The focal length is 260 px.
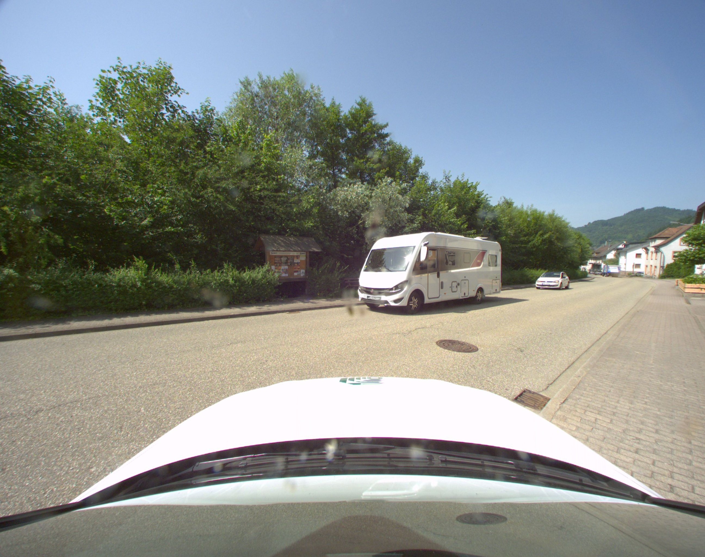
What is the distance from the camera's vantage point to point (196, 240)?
31.9ft

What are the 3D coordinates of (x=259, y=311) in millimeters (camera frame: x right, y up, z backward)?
(-3069, -1047, -8236)

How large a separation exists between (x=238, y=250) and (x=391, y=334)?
28.5ft

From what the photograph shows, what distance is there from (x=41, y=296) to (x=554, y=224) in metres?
45.5

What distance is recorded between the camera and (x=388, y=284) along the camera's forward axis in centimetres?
887

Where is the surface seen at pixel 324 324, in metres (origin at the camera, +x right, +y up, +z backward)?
(-0.86, -1.20, -6.80)

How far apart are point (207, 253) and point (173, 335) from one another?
236 inches

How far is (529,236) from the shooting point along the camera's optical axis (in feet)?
98.2

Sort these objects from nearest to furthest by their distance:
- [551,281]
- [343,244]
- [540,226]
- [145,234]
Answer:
1. [145,234]
2. [343,244]
3. [551,281]
4. [540,226]

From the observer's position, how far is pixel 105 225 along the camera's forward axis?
318 inches

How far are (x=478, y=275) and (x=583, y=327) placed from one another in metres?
4.12

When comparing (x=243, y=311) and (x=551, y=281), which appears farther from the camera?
(x=551, y=281)

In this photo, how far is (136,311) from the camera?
744 centimetres

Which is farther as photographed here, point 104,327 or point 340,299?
point 340,299

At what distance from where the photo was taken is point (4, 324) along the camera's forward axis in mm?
5722

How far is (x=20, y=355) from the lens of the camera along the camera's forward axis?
4139 mm

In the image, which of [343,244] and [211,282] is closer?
[211,282]

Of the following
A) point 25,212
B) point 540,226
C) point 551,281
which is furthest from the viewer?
point 540,226

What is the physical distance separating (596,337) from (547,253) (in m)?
34.1

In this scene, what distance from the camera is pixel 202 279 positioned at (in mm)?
8556

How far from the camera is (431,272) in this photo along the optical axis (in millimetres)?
8938

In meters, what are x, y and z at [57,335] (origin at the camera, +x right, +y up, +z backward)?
(-6.14, -1.18, -5.39)

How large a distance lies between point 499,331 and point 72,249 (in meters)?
12.7
